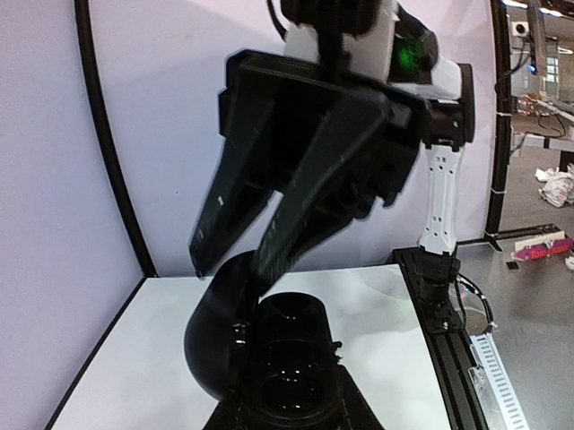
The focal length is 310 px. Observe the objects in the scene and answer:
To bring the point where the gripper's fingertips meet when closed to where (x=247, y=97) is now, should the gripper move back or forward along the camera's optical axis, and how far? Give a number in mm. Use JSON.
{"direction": "forward", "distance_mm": 23}

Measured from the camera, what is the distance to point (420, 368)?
44.6cm

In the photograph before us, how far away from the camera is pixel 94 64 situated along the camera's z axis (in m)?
0.63

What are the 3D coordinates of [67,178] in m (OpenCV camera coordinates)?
(-0.494, -0.088, 0.597)

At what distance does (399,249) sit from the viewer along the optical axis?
785 millimetres

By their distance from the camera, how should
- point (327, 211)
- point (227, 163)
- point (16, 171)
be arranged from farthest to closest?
point (16, 171) > point (327, 211) > point (227, 163)

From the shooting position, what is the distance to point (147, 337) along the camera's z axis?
0.62 meters

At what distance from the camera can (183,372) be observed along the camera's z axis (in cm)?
51.9

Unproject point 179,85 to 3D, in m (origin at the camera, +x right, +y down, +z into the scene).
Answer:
(-0.237, -0.309, 0.657)

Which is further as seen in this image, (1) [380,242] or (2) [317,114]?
(1) [380,242]

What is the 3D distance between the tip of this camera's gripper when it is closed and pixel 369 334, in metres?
0.51

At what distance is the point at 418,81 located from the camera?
21.9 centimetres

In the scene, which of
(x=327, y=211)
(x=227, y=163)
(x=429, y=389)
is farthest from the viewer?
(x=429, y=389)

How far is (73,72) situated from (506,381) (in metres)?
1.12

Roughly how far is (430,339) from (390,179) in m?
0.48

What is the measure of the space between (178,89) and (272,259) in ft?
2.25

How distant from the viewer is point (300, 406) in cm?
6.5

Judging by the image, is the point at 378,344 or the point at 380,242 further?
the point at 380,242

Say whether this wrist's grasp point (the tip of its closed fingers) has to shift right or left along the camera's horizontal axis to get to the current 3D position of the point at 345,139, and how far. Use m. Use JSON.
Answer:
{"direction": "right", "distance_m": 0.021}

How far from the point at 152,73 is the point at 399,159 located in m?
0.70

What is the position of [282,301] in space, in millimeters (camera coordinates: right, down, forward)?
(1, 29, 101)

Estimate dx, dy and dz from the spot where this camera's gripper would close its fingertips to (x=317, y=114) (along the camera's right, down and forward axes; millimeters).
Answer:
(12, -94, 22)

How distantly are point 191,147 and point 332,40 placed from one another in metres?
0.66

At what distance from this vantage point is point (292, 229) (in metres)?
0.10

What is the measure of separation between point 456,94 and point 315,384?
0.45 metres

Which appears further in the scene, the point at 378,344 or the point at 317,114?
the point at 378,344

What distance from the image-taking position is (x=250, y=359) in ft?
0.26
